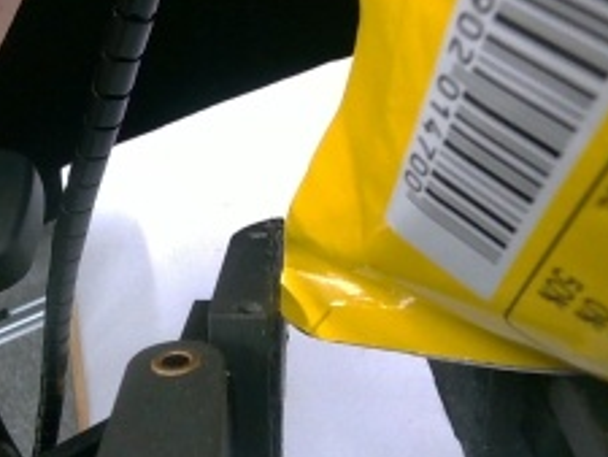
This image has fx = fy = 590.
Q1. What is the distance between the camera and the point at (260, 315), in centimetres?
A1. It's roughly 7.8 cm from the lens.

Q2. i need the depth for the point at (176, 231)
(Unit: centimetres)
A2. I'd estimate 30.0 cm.

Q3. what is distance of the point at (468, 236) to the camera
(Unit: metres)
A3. Somewhere near 0.062 m.

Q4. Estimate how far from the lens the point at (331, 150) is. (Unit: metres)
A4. About 0.077 m from the camera.

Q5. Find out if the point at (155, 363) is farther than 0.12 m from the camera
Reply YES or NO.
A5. NO

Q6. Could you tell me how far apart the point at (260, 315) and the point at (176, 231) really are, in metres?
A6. Approximately 0.230 m.

